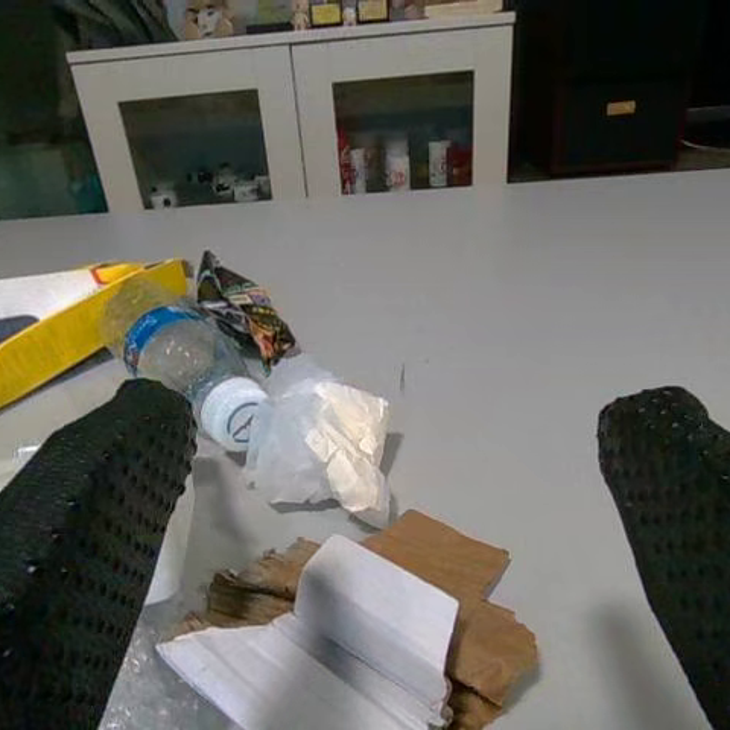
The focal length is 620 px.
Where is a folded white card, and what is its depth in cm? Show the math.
Position in the image: (342, 630)
Endpoints: (192, 632), (450, 632)
Span in the image = 450 - 192 = 258 px
True span ~ 6.7 cm
Distance = focal length * true span / span in the image = 620 * 6.7 / 258 = 16.1 cm
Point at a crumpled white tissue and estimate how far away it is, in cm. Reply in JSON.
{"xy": [318, 441], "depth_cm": 22.4}
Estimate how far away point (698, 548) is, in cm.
7.6
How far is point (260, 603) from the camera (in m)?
0.196
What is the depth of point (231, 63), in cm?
100.1
